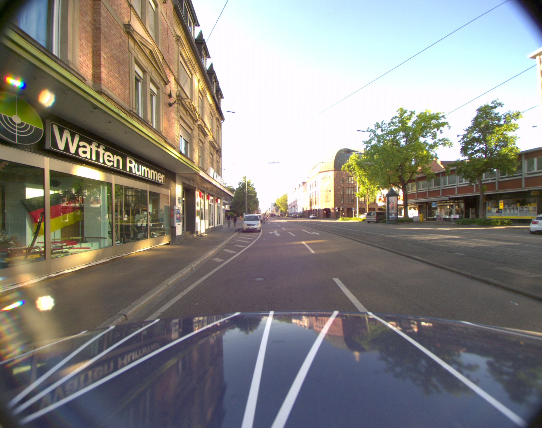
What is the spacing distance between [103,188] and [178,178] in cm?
488

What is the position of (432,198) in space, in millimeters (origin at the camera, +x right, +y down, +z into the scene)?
(26707, -2906, 31617)

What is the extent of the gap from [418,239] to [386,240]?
1.74m

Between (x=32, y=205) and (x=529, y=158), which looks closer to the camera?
(x=32, y=205)

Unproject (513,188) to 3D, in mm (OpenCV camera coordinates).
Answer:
(27404, -3107, 21602)

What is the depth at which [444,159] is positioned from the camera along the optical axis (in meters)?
78.9

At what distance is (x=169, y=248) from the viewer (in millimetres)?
9250

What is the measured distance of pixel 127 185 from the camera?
643 centimetres

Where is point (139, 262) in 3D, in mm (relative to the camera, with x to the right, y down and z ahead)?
(-4546, 1597, 6525)

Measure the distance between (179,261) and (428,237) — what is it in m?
13.6

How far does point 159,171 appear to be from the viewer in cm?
848

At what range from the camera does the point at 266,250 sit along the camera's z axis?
888 centimetres

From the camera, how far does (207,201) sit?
1602 cm

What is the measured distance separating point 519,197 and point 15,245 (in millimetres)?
39645

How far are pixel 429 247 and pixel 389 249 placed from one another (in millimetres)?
1945

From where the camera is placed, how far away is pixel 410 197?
1408 inches

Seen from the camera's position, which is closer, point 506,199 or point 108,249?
point 108,249

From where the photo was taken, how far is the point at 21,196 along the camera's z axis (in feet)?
14.2

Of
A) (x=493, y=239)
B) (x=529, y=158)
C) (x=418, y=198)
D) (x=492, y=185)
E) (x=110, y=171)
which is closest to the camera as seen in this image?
(x=110, y=171)

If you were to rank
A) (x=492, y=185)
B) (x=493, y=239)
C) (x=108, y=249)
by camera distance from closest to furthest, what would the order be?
1. (x=108, y=249)
2. (x=493, y=239)
3. (x=492, y=185)

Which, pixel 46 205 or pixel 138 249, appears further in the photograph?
pixel 138 249

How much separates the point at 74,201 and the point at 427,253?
38.6 ft

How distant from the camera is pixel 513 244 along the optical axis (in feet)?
29.0
